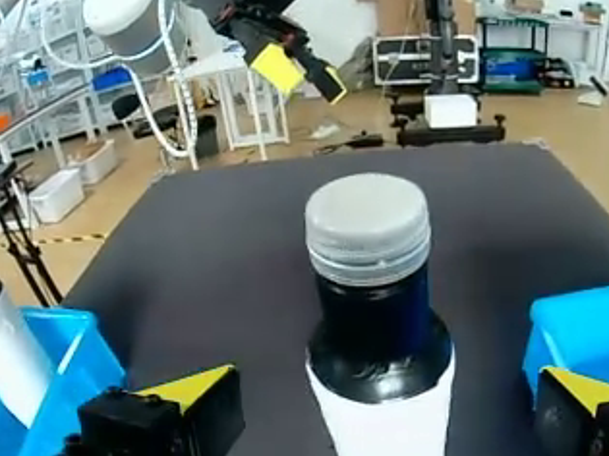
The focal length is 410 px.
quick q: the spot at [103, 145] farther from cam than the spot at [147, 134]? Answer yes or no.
yes
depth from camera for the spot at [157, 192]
approximately 2 ft
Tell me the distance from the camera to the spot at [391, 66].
approximately 11 ft
